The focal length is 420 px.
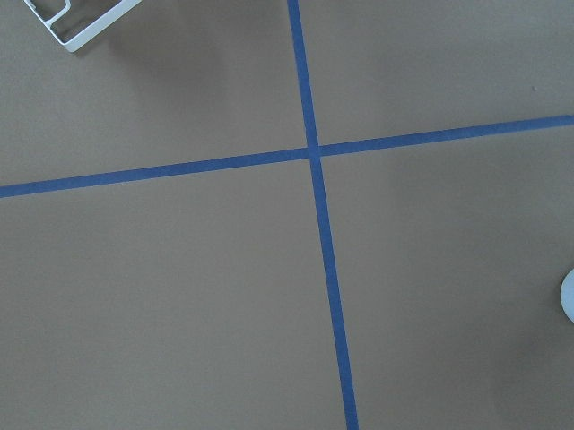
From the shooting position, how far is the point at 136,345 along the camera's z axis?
0.356m

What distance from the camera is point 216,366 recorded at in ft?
1.164

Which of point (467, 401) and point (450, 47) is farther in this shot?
point (450, 47)

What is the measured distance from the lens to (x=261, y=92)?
0.374m

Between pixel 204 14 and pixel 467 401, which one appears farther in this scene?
pixel 204 14

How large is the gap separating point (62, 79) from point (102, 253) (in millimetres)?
161

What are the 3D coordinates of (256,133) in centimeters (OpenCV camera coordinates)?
(-2.7, -7.5, 37.1)

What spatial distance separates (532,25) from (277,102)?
0.804 ft

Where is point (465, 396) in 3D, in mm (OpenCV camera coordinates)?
(152, 153, 354)

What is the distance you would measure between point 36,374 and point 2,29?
1.017 feet

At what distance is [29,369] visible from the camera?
354 mm

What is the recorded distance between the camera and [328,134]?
0.371 meters

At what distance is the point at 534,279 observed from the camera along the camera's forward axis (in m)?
0.363

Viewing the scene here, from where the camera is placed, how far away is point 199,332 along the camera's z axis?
1.171 feet

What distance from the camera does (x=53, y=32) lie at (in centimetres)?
36.8

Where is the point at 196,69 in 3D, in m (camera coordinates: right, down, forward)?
(-0.081, -0.133, 0.375)

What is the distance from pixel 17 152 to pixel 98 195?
0.083 meters

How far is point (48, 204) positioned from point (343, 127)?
0.267m

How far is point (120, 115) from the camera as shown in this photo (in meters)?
0.372

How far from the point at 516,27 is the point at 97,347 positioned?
0.469 meters
